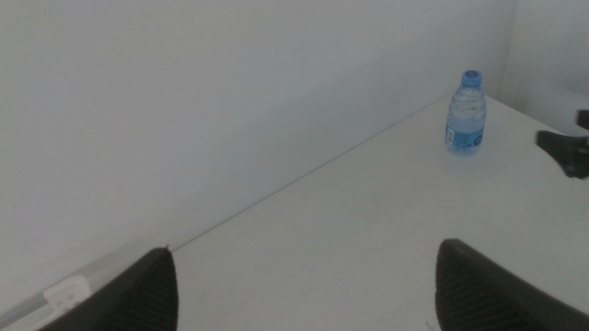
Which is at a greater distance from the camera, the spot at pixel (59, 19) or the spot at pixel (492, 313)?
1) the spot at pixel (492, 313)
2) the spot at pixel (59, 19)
2) the spot at pixel (59, 19)
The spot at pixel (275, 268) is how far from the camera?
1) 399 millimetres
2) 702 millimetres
2) 702 millimetres
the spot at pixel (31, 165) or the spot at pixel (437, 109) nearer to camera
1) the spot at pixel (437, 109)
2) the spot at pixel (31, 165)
2) the spot at pixel (31, 165)
